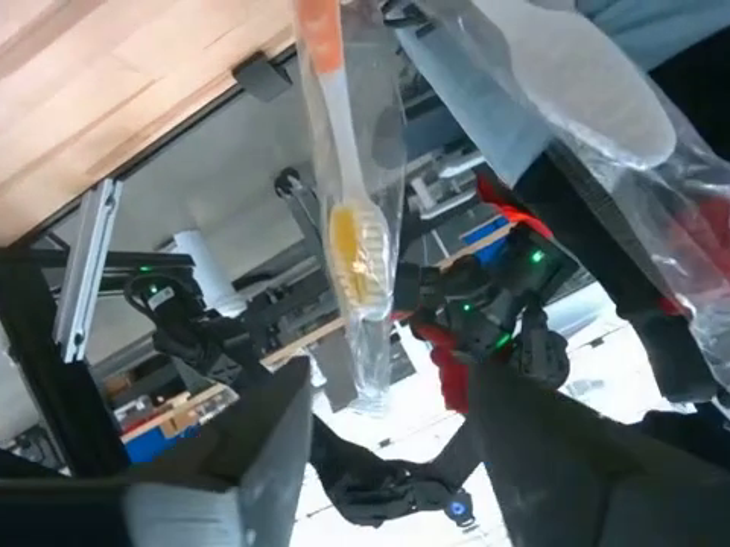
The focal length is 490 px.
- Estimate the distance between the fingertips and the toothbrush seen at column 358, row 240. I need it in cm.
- roughly 3.1 cm
